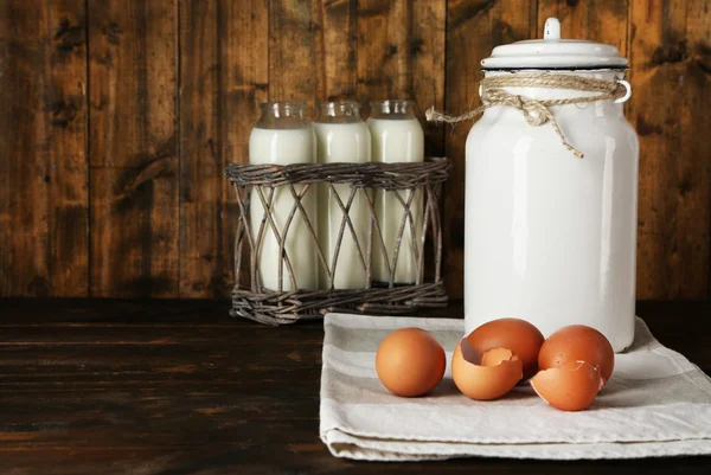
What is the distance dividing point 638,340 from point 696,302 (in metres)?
0.36

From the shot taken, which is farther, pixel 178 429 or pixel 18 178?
pixel 18 178

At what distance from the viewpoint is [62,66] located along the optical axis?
1.39 metres

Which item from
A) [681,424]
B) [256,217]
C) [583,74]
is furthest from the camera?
[256,217]

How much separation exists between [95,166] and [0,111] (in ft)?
0.53

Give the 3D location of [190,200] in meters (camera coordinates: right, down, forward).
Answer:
(-0.25, -0.06, 1.42)

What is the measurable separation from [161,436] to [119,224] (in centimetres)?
68

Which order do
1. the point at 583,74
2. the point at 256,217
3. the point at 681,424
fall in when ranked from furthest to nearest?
the point at 256,217
the point at 583,74
the point at 681,424

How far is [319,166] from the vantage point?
3.94 feet

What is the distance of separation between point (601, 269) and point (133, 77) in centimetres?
77

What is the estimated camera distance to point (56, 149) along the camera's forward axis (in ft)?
4.61

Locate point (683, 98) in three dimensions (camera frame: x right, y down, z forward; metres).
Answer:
(0.50, -0.21, 1.40)

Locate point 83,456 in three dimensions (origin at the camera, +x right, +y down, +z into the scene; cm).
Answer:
(-22, 18, 76)

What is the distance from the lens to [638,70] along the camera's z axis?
1.40 meters

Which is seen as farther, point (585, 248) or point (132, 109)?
point (132, 109)

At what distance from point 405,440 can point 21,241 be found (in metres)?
0.88

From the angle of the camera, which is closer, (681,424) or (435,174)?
(681,424)

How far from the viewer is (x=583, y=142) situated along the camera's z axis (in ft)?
3.22

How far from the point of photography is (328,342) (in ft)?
3.46

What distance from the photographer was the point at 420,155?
1298mm

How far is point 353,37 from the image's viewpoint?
54.8 inches

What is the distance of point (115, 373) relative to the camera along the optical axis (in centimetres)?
100

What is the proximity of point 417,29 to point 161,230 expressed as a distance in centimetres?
50
